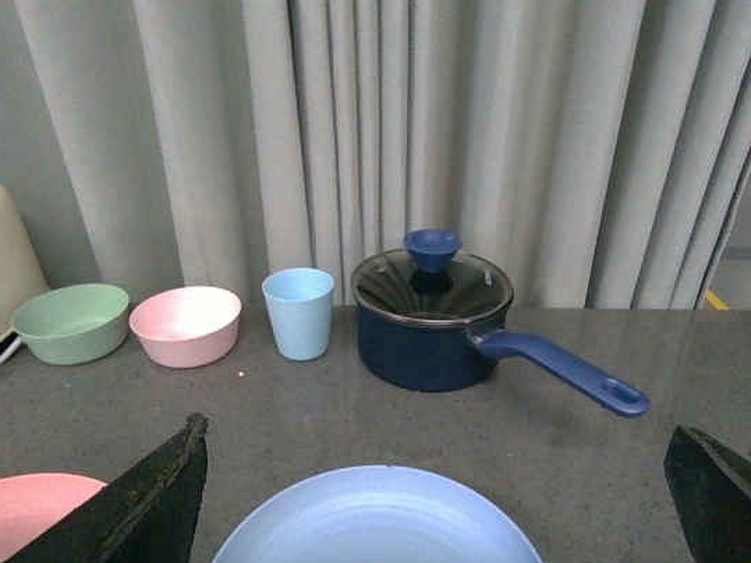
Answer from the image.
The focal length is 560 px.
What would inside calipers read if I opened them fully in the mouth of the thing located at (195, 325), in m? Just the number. 0.111
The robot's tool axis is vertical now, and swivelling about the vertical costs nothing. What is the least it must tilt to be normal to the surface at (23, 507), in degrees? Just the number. 39
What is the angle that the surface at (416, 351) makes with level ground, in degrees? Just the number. 83
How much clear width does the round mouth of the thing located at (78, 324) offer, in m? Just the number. 0.107
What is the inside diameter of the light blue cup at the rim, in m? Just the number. 0.084
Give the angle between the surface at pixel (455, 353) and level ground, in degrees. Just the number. 83
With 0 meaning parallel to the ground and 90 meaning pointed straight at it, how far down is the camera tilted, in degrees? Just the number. 25
